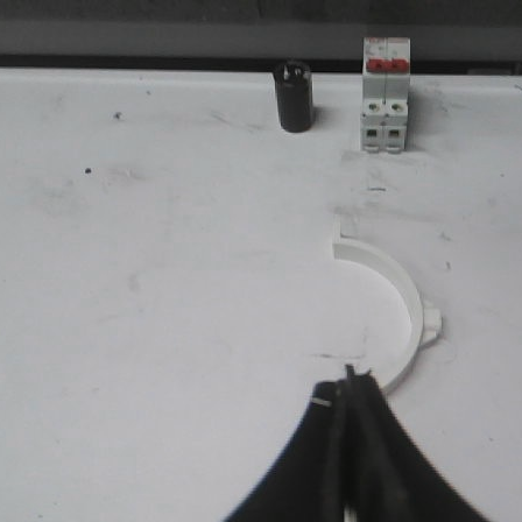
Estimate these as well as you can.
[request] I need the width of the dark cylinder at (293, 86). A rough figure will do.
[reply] Around 3 cm, I'd say.
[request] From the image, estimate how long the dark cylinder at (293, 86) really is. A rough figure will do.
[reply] 6 cm or so.
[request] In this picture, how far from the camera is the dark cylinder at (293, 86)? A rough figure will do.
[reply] 45 cm.
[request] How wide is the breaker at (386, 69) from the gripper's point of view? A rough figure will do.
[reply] roughly 3 cm
